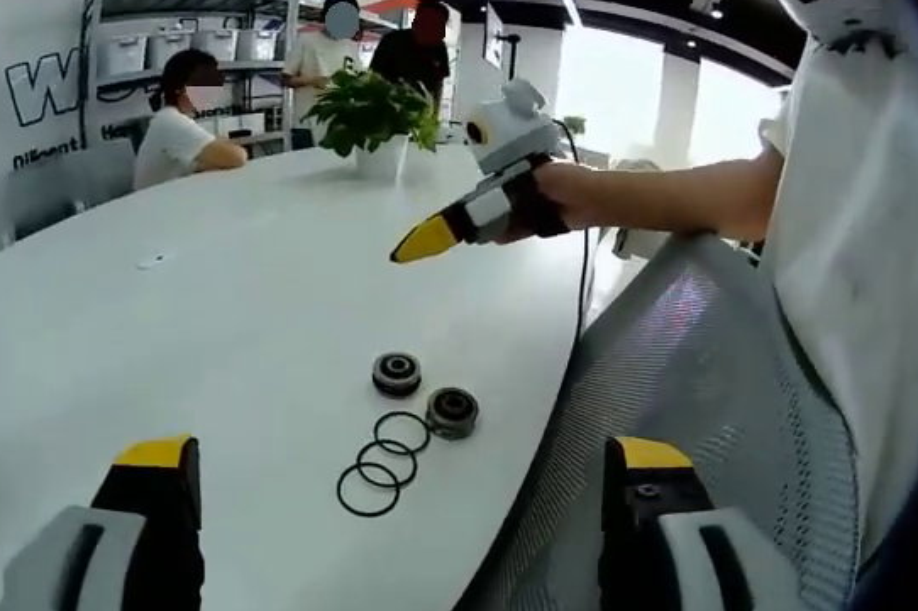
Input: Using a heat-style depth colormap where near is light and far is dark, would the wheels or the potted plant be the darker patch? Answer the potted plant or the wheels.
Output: the potted plant
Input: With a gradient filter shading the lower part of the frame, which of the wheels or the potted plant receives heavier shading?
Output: the wheels
